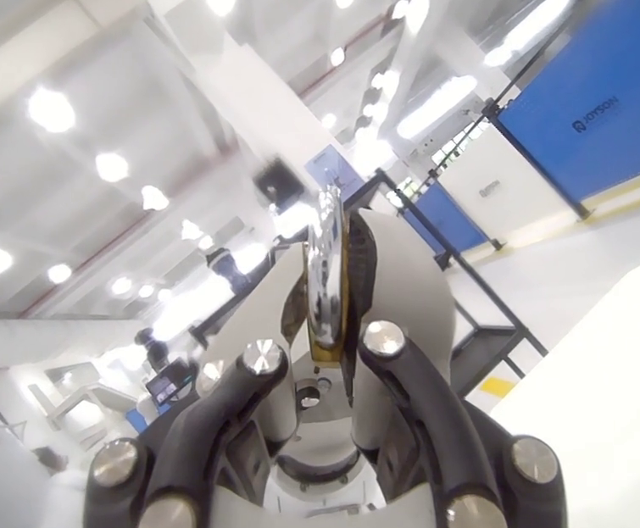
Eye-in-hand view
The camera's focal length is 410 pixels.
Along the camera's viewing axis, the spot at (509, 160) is 3.22 m out.
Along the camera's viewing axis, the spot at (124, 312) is 7.52 m out.
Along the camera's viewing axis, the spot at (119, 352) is 7.19 m out.
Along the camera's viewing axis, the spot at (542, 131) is 2.86 m out.
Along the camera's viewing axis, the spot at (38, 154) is 4.30 m out.
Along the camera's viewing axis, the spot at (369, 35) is 6.04 m out.
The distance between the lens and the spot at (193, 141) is 5.68 m.
